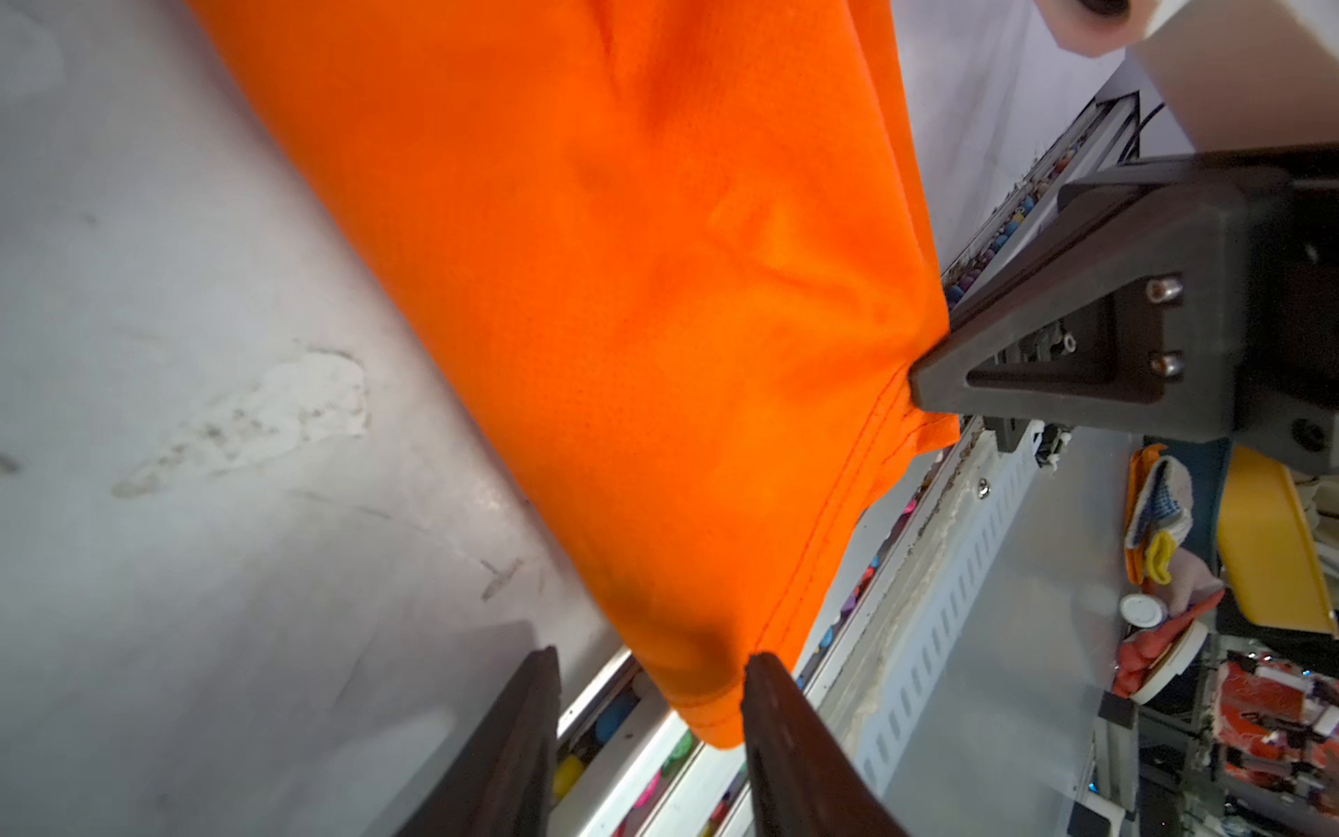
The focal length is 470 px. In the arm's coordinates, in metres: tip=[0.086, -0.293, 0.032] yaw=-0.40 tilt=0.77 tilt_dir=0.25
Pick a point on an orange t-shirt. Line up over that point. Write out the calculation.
Orange t-shirt: at (621, 190)
Where the gripper would land: (638, 661)
Offset right in the image ~ -0.012 m
Offset up in the image ~ 0.086 m
Image right, in the arm's axes = (cos(yaw), sin(yaw)) = (cos(-0.40), sin(-0.40)) = (0.921, -0.389)
Image up, in the arm's axes = (-sin(yaw), cos(yaw)) = (0.389, 0.921)
Move = offset right * image right + offset up * image up = -0.012 * (0.921, -0.389) + 0.086 * (0.389, 0.921) = (0.022, 0.084) m
Goal = tip + move = (0.086, -0.293) + (0.022, 0.084) = (0.108, -0.209) m
Distance to move = sqrt(0.022**2 + 0.084**2) = 0.087 m
Lined up already (within 0.02 m)? 0.087 >= 0.02, so no
